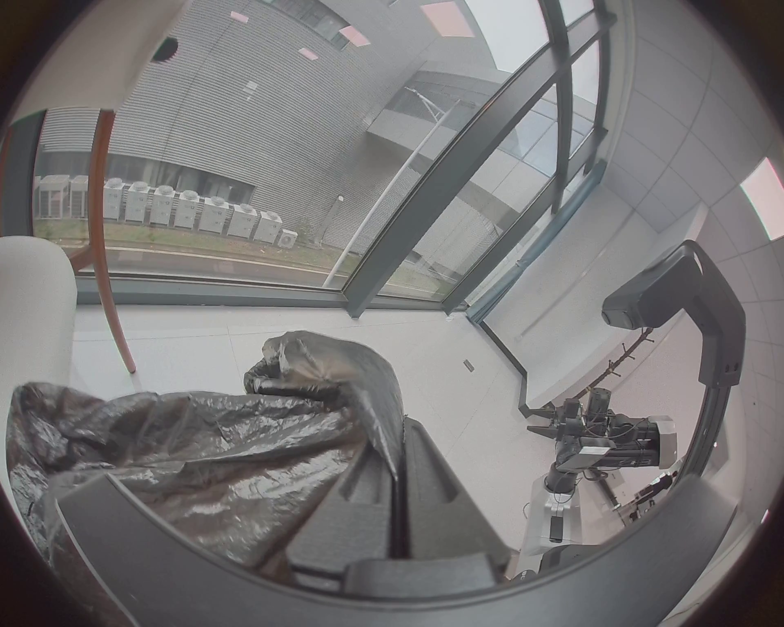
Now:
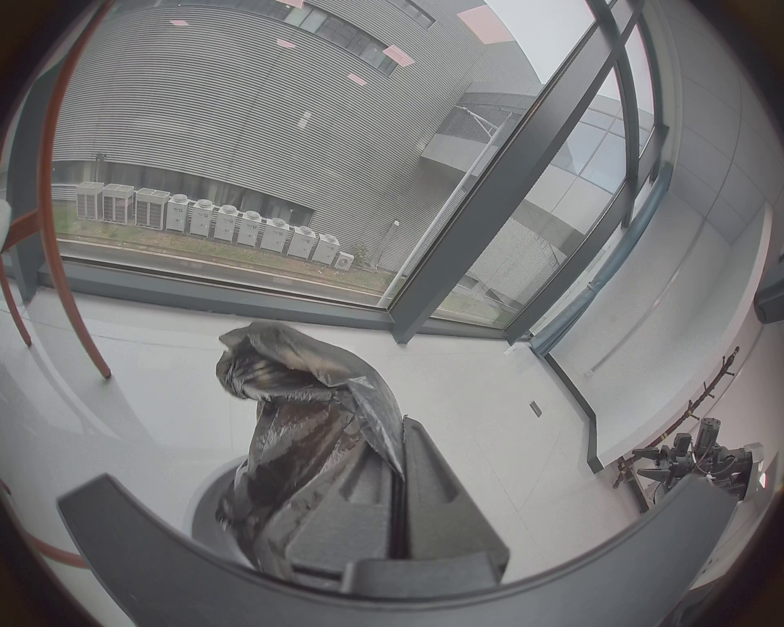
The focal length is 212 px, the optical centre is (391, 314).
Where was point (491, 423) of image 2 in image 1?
[429, 376]
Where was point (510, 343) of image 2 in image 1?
[447, 313]
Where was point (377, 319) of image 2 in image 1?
[333, 299]
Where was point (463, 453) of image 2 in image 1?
[408, 397]
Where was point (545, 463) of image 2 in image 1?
[478, 407]
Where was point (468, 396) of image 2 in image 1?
[409, 356]
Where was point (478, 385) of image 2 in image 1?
[418, 348]
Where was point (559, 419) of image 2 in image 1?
[491, 375]
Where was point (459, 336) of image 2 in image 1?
[401, 310]
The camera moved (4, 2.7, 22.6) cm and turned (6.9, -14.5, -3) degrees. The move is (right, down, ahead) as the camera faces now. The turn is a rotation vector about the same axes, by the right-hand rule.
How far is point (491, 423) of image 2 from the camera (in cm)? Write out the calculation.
In image 1: (429, 376)
Lens distortion: too large to triangulate
Depth by eye ≈ 84.2 cm
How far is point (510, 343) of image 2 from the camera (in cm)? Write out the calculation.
In image 1: (447, 313)
Lens distortion: too large to triangulate
Depth by eye ≈ 183.9 cm
